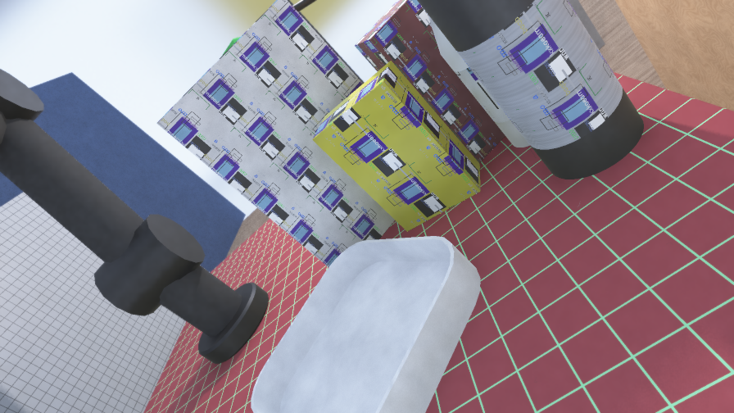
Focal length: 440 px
So how far is pixel 423,254 from the box located at 274,131? A rough figure will do.
23 cm.

So how far is pixel 202,345 from pixel 443,343? A rough figure will do.
49 cm.

So how far is pixel 519,144 from pixel 545,366? A rough figure will do.
27 cm.

